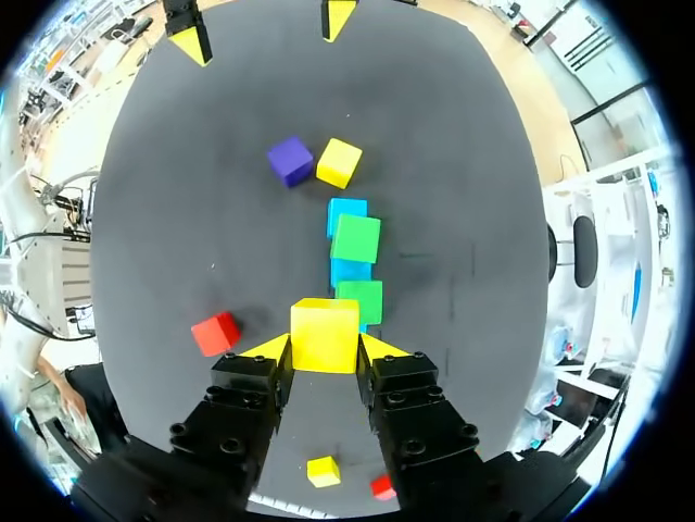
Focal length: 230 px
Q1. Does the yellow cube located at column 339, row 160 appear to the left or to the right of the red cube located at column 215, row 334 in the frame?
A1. right

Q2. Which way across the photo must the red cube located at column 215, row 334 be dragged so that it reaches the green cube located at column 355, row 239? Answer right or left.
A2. right

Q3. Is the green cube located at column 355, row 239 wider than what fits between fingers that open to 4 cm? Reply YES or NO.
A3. NO

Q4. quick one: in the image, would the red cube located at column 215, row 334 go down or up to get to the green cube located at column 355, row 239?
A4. up

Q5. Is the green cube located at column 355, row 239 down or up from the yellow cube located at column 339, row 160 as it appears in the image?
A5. down

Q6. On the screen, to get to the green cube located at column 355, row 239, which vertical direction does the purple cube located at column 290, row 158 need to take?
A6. down

